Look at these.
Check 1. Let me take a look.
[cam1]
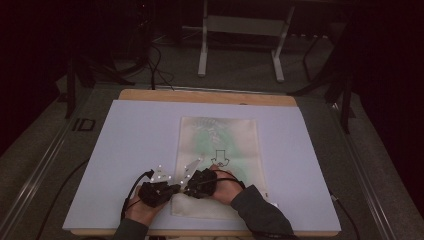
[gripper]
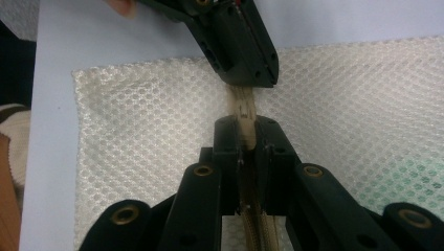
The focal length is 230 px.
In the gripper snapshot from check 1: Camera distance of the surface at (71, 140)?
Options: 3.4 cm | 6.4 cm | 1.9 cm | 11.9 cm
11.9 cm
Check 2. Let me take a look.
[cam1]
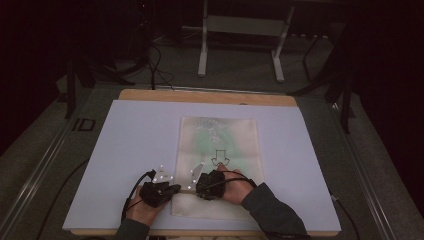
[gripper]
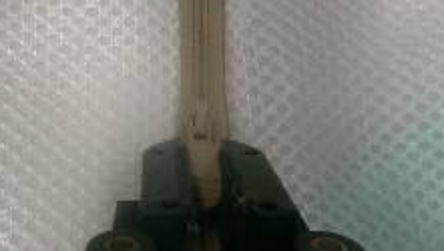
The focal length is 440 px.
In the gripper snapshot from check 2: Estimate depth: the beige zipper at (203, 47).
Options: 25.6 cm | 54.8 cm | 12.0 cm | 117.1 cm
12.0 cm
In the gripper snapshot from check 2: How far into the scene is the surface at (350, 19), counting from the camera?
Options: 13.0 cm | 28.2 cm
13.0 cm
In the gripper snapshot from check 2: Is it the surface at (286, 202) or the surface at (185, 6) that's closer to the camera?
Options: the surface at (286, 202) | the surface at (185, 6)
the surface at (286, 202)
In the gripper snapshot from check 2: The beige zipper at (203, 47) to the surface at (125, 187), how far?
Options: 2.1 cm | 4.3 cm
4.3 cm
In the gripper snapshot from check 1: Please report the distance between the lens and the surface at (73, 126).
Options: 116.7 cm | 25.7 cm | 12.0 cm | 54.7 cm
12.0 cm
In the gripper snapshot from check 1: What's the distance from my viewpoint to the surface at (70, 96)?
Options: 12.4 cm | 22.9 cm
12.4 cm
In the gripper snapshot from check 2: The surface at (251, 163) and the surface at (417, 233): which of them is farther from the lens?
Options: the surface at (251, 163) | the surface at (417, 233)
the surface at (417, 233)
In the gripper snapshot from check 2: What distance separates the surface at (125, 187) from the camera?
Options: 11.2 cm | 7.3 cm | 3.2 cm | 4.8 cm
11.2 cm
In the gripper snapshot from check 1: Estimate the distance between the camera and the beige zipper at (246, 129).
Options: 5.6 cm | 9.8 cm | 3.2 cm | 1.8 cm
9.8 cm
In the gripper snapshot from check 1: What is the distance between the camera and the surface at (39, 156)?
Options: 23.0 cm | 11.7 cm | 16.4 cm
11.7 cm
